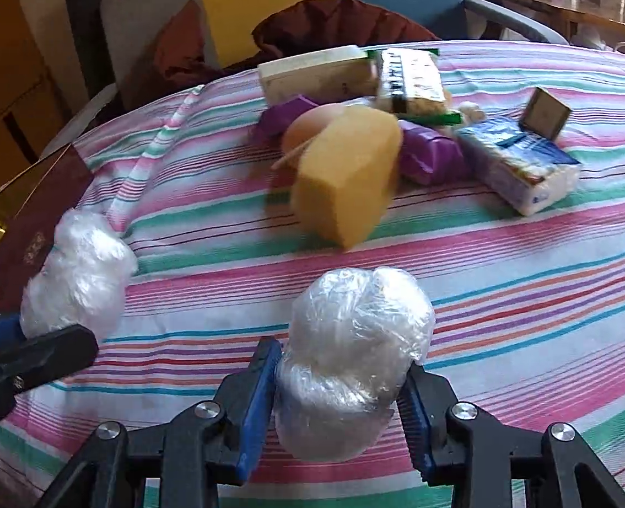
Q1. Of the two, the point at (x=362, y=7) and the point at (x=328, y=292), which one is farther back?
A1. the point at (x=362, y=7)

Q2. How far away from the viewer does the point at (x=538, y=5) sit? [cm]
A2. 59.7cm

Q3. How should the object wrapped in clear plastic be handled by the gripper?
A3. It should be held with gentle, even pressure from both sides so that the wrapping is not torn.

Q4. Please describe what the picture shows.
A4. The picture shows a black two-fingered gripper around a plastic-wrapped bundle above a striped tablecloth, with a yellow block, a purple item and several small packages beyond it.

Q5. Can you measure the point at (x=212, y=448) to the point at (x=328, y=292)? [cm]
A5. 5.7cm

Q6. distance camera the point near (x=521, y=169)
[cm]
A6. 15.9cm

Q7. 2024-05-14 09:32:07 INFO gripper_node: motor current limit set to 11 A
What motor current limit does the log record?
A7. The log records a motor current limit of 11 A.

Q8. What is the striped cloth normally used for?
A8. Covering a table

